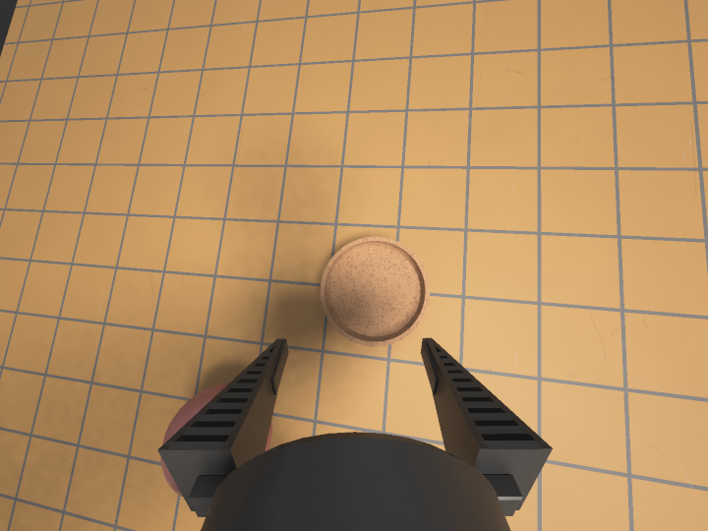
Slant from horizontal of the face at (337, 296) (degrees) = 0
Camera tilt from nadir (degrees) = 13
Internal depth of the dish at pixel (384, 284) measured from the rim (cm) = 1
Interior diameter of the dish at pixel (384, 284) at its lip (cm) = 8
